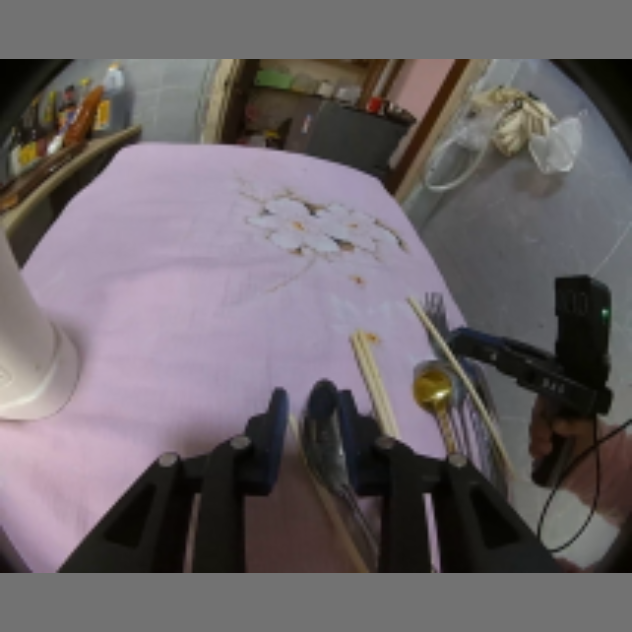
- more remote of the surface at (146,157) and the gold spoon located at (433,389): surface at (146,157)
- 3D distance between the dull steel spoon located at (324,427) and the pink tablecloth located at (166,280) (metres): 0.137
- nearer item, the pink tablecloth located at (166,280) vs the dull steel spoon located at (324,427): dull steel spoon
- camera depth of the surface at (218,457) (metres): 0.068
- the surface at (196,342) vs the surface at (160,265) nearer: surface at (196,342)
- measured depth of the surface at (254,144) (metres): 1.186
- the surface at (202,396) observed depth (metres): 0.112
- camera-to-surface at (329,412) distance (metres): 0.119
